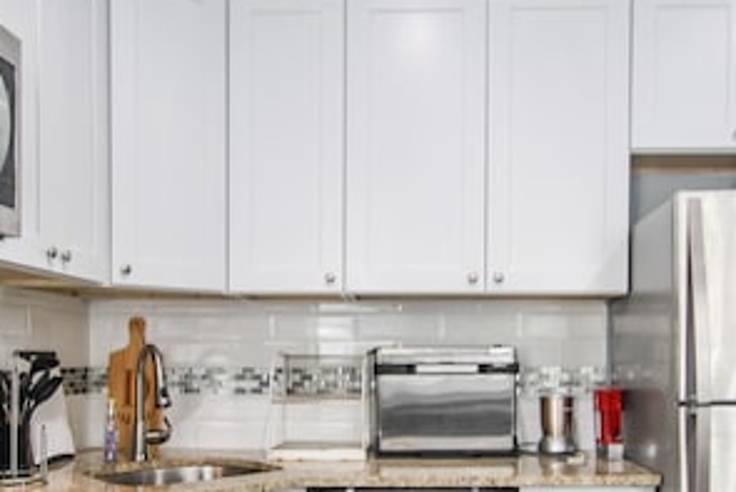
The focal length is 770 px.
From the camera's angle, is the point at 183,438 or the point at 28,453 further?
the point at 183,438

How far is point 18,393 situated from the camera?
1.95m

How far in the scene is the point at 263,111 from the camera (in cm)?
262

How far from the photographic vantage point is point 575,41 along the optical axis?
264 centimetres

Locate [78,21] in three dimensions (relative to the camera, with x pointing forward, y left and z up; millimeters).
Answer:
(2171, 789, 596)

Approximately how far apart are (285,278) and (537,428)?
42.3 inches

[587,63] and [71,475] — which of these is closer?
[71,475]

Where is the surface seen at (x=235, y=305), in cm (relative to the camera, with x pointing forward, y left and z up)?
(286, 50, -23)

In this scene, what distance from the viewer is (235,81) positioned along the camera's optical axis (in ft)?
8.62

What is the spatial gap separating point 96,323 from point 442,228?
52.5 inches

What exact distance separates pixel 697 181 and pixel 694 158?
0.16 meters

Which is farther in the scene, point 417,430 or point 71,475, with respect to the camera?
point 417,430

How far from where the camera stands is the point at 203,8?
2591mm

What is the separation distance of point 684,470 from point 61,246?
175 cm

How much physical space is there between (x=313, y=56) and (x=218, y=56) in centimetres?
31

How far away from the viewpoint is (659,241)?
2.29m

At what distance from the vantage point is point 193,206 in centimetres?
249

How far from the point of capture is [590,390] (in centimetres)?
278

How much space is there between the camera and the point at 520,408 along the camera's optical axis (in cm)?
278

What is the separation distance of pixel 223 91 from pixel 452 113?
759mm

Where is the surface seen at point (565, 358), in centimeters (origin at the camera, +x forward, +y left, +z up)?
(282, -72, -42)
